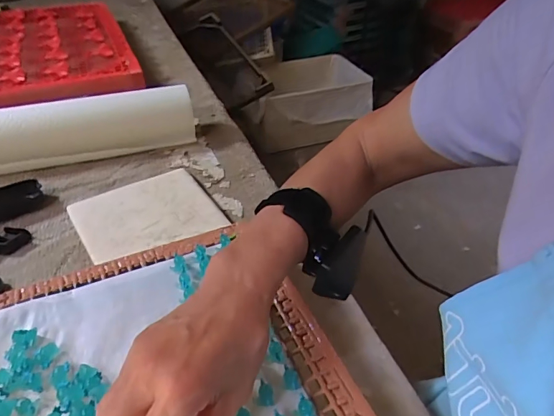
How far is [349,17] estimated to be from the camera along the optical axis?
208.2 centimetres

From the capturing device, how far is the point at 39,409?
316 millimetres

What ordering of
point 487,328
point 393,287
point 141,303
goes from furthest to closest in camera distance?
point 393,287, point 141,303, point 487,328

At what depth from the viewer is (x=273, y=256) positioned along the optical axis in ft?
1.006

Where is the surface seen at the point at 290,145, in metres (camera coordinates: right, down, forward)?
(0.062, -0.292, 1.947)

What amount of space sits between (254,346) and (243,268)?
0.054 meters

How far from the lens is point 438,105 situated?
1.020ft

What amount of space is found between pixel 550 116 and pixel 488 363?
14.3 centimetres

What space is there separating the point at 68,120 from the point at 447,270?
112.0 cm

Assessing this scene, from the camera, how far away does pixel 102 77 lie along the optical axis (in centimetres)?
77.7

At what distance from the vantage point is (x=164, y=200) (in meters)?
0.574

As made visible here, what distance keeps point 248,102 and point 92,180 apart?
127.9 centimetres

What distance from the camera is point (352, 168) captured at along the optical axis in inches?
14.77

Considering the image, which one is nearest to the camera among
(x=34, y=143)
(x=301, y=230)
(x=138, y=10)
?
(x=301, y=230)

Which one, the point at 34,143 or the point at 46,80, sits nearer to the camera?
the point at 34,143

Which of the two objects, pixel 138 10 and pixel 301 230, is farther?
pixel 138 10

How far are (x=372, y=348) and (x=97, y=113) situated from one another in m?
0.520

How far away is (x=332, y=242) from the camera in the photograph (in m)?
0.352

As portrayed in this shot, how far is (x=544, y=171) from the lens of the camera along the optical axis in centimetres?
23.7

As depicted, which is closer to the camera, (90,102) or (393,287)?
(90,102)

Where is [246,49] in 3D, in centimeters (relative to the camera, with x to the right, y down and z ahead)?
(-14.1, -73.6, 193.8)

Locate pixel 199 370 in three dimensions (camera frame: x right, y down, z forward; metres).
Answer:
(-0.045, 0.093, 0.240)

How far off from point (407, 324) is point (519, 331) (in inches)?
45.73
